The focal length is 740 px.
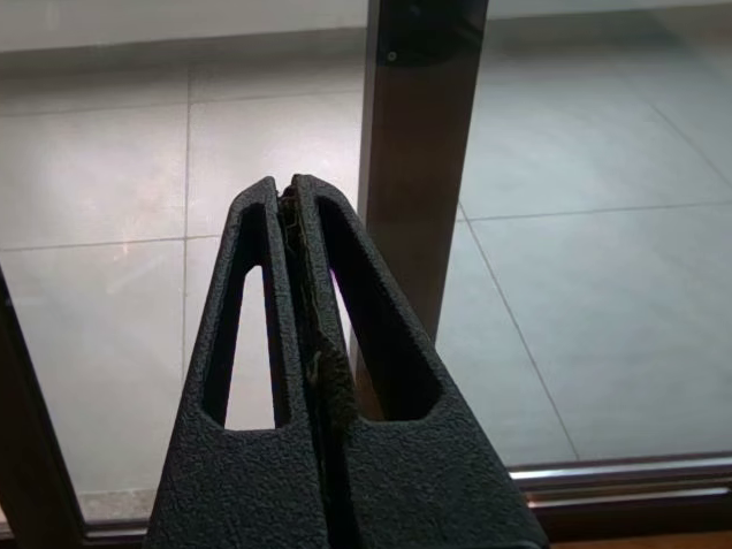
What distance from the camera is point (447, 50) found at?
0.478 metres

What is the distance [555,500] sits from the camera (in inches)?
36.07

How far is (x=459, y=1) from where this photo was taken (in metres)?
0.461

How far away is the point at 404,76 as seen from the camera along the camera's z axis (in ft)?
1.588

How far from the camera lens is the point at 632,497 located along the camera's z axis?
0.932 meters
